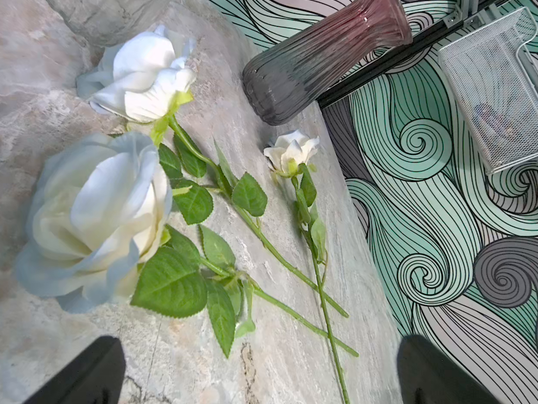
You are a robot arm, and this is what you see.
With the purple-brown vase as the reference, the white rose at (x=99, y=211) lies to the left in the picture.
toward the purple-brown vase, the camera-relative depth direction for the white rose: farther
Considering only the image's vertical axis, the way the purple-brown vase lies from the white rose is up.
